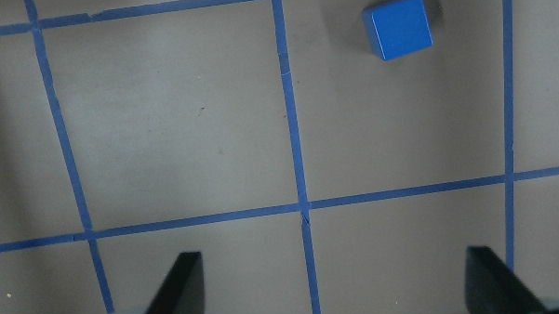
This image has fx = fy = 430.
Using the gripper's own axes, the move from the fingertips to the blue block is 0.08 m to the right, 0.11 m up and 0.25 m forward.
